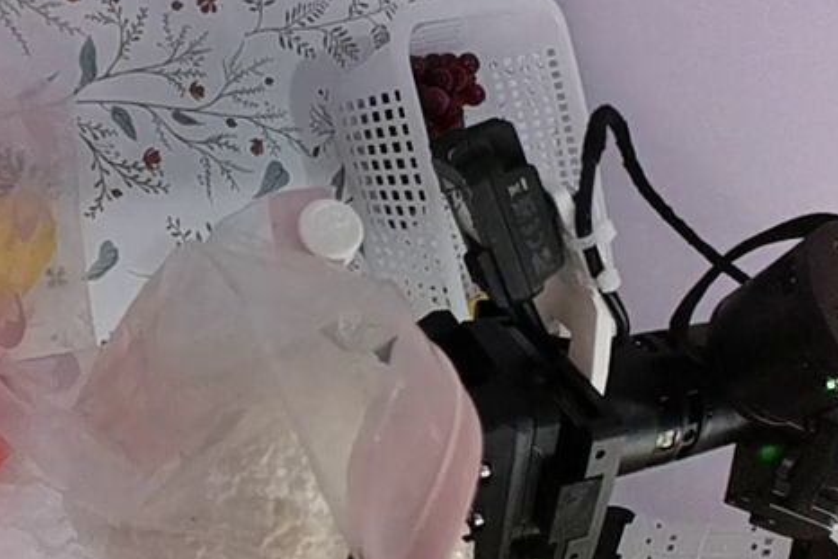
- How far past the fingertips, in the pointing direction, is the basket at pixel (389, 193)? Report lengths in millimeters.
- 312mm
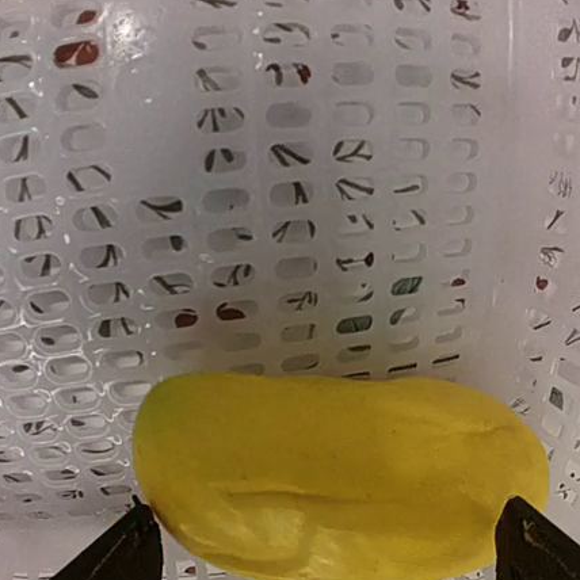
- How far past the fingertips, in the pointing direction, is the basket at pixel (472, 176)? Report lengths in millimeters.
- 68mm
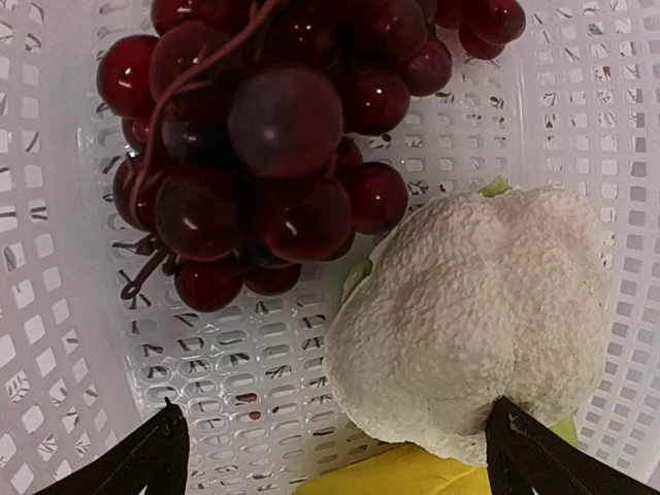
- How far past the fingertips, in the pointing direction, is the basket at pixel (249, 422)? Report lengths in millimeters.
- 29mm
